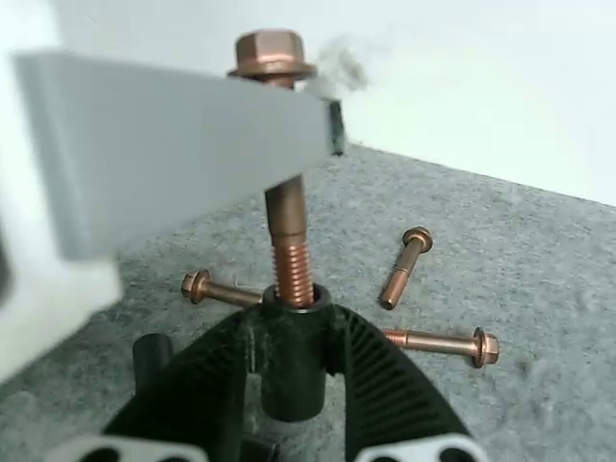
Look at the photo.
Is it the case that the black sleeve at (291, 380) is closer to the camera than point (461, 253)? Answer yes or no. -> Yes.
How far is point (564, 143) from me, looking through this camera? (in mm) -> 376 mm.
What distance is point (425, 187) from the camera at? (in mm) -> 389 mm.
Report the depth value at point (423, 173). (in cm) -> 41.1 cm.
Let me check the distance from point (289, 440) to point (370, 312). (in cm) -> 8.9 cm.
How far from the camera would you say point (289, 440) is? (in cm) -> 18.2 cm.
